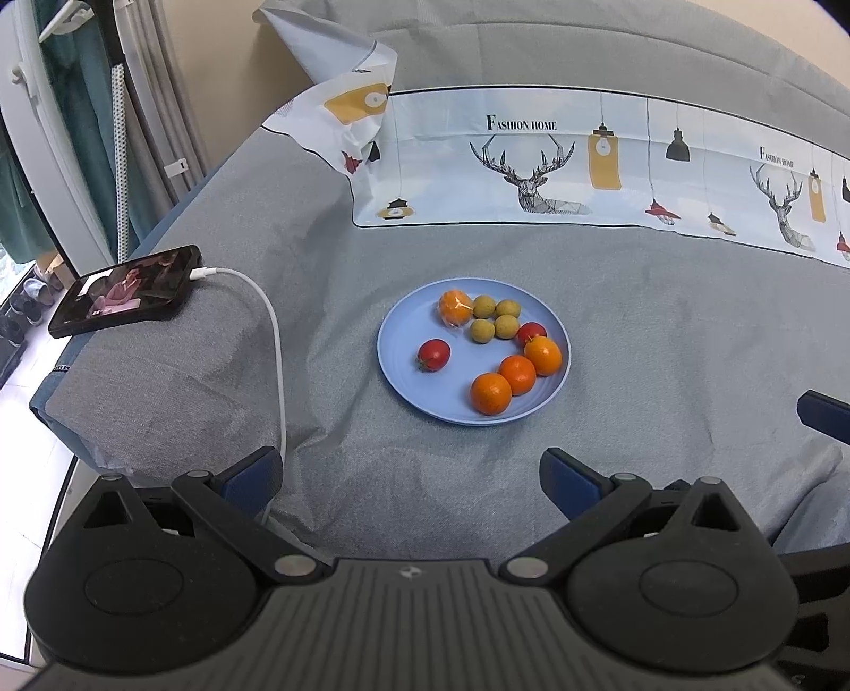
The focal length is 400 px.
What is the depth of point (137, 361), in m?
0.23
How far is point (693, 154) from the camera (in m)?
0.55
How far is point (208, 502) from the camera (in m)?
0.08
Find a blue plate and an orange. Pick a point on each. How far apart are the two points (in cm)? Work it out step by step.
Blue plate: pixel (441, 394), depth ≈ 37.2 cm
Orange: pixel (515, 368), depth ≈ 35.9 cm
Difference in the image plane ≈ 7.3 cm
Depth difference = 37.2 - 35.9 = 1.3 cm
Straight-line distance = sqrt(difference in the image plane^2 + depth difference^2) = sqrt(7.3^2 + 1.3^2) = 7.4 cm
